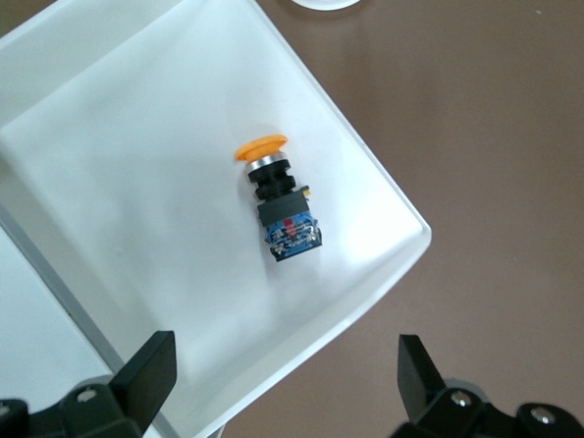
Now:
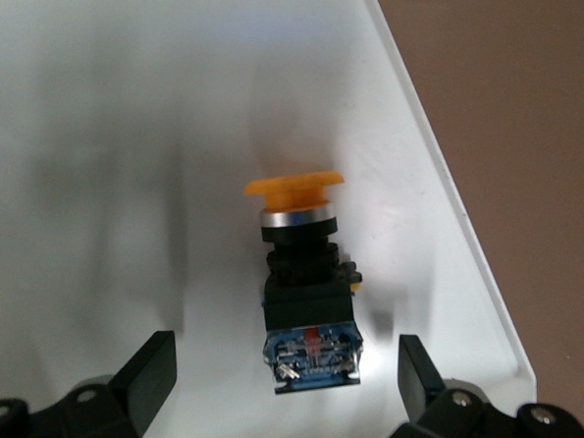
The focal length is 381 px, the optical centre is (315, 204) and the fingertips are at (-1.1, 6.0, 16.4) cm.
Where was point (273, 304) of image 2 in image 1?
[263, 212]
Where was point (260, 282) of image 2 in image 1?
[256, 212]
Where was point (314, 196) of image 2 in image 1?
[272, 148]
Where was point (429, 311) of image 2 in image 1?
[357, 204]
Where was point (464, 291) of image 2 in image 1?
[375, 188]
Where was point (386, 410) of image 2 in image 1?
[342, 258]
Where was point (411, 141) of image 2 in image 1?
[324, 112]
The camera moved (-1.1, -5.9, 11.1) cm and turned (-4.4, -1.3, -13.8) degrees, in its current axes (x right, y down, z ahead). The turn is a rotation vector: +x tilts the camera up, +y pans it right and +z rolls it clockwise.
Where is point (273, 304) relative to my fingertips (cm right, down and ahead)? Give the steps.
Same point in image 1: (263, 212)
Lens distortion: small
Without the rotation = (263, 212) rotated by (4.4, 1.3, 13.8) degrees = (275, 171)
Shift in y = 171 - 304 = -133 px
Pixels from centre = 171 - 204 = -33 px
Depth = (focal length * move down - pixels from centre * move ahead) / shift = (381 * (-5.9) - (-33) * 11.1) / (-133) = (-2247.9 - (-366.3)) / (-133) = -1881.6 / (-133) = 14.1 cm
Right of the camera = (x - centre x) * depth / focal length = (273 - 315) * 14.1 / 381 = -1.6 cm
Down from the camera = (y - centre y) * depth / focal length = (304 - 204) * 14.1 / 381 = 3.7 cm
Offset = (right, down, depth) - fingertips = (-1.6, 3.7, 14.1) - (-1.1, 6.0, 16.4) = (-0.5, -2.3, -2.3) cm
Is that point where the fingertips would close? no
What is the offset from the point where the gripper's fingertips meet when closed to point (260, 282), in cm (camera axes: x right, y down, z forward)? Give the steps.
Same point in image 1: (256, 212)
Lens distortion: small
Without the rotation = (256, 212) rotated by (4.4, 1.3, 13.8) degrees = (268, 170)
Shift in y = 170 - 282 = -112 px
Pixels from centre = 170 - 204 = -34 px
Depth = (focal length * move down - pixels from centre * move ahead) / shift = (381 * (-5.9) - (-34) * 11.1) / (-112) = (-2247.9 - (-377.4)) / (-112) = -1870.5 / (-112) = 16.7 cm
Right of the camera = (x - centre x) * depth / focal length = (260 - 315) * 16.7 / 381 = -2.4 cm
Down from the camera = (y - centre y) * depth / focal length = (282 - 204) * 16.7 / 381 = 3.4 cm
Offset = (right, down, depth) - fingertips = (-2.4, 3.4, 16.7) - (-1.1, 6.0, 16.4) = (-1.3, -2.6, 0.3) cm
Is that point where the fingertips would close? no
